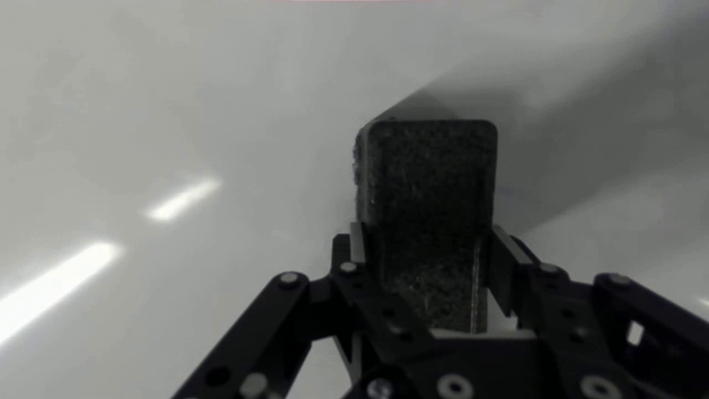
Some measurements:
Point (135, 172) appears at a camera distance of 0.188m.
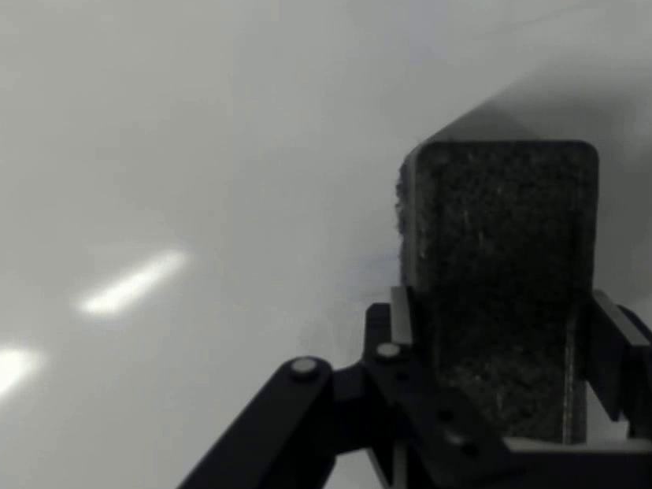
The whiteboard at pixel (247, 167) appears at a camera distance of 0.189m.
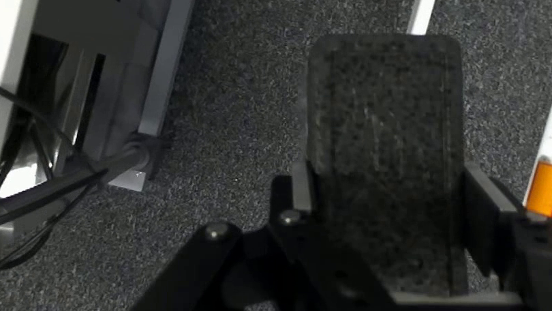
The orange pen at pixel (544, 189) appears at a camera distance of 0.324m.
